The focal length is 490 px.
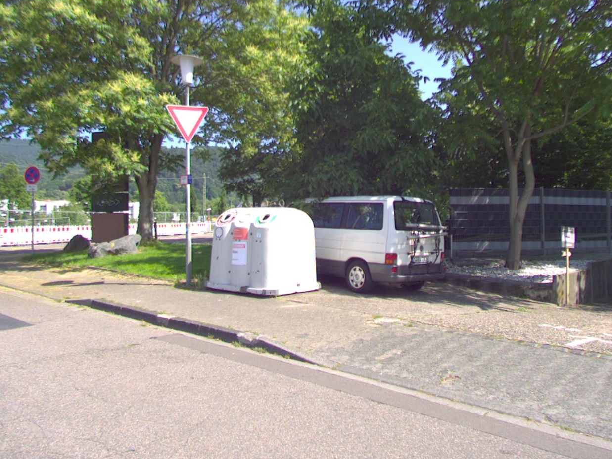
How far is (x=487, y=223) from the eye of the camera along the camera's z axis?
43.4 ft

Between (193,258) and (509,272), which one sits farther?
(193,258)

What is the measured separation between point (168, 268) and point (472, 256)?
7797mm

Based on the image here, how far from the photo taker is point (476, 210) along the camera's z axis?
13.2 metres

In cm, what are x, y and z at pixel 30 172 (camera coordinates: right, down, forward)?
(-899, -180, 1611)

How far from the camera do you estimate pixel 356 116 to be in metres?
10.7

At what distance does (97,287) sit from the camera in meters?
10.8

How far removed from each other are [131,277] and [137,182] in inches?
244

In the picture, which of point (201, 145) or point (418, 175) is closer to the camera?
point (418, 175)

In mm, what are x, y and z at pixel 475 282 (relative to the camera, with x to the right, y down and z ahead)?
(3932, 1187, 11499)

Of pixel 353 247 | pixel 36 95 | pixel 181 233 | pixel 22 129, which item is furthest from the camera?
pixel 181 233

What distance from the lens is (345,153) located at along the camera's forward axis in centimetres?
1134

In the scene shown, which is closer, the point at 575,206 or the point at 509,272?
the point at 509,272

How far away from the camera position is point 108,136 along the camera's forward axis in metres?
15.1

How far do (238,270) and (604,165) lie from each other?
21.0 meters

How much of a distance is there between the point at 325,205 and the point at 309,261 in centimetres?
165

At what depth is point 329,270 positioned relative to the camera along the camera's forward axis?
10.0 m

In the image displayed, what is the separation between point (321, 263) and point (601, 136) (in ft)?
47.5

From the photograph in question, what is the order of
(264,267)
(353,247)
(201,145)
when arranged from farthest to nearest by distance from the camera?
1. (201,145)
2. (353,247)
3. (264,267)

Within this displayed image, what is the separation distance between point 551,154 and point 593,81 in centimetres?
625

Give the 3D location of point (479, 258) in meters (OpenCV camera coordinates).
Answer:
(4.61, 0.75, 13.16)

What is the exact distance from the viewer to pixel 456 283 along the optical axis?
11.7 m

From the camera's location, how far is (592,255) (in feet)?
45.3
